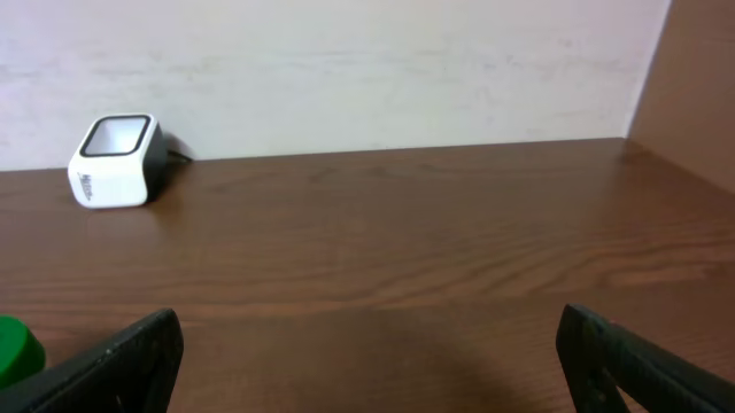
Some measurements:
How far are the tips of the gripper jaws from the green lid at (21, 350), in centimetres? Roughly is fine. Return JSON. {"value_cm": 21}
